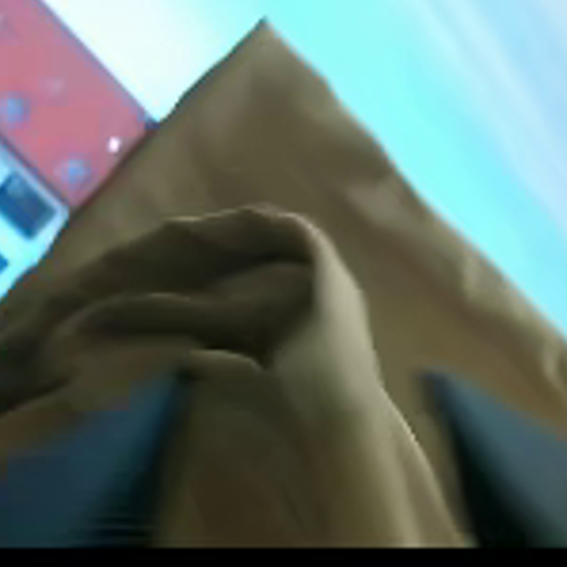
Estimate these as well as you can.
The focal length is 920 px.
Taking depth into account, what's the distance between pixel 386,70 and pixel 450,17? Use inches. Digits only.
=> 1.5
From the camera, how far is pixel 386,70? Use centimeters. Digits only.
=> 33.0
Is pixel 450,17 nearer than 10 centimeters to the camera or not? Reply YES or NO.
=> NO
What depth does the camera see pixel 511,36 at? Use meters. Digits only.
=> 0.358
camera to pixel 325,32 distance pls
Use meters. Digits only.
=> 0.319
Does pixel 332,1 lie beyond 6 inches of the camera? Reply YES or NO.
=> YES
